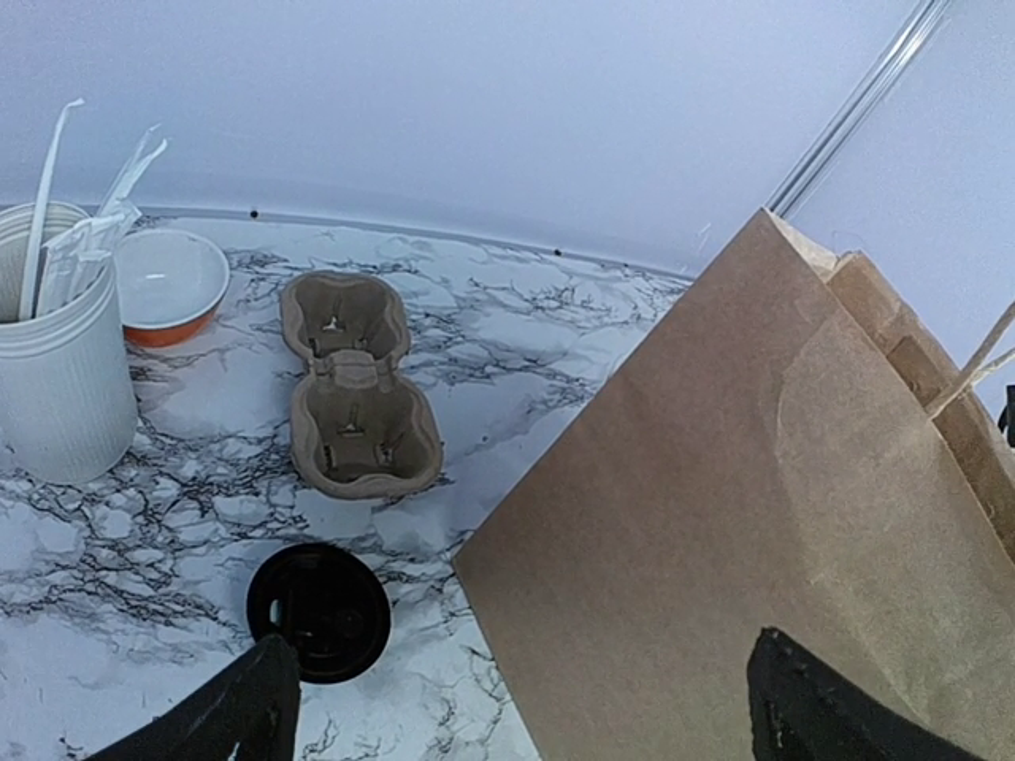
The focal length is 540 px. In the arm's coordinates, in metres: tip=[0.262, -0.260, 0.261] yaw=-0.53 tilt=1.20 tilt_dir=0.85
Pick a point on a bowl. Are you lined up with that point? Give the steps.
Bowl: pixel (170, 270)
Going straight down, the gripper lands at: (341, 736)
Gap right in the image ≈ -0.219 m
Gap up in the image ≈ 0.308 m
Image right, in the arm's axes = (cos(yaw), sin(yaw)) = (cos(-0.53), sin(-0.53)) = (0.863, -0.506)
Image up, in the arm's axes = (-sin(yaw), cos(yaw)) = (0.506, 0.863)
Move = gap right · image right + gap up · image up = -0.219 · (0.863, -0.506) + 0.308 · (0.506, 0.863) = (-0.033, 0.377) m
Target = tip + move = (0.262, -0.260) + (-0.033, 0.377) = (0.229, 0.117) m
Distance to move = √((-0.033)² + 0.377²) = 0.378 m
Lined up (within 0.02 m)? 0.378 ≥ 0.02, so no
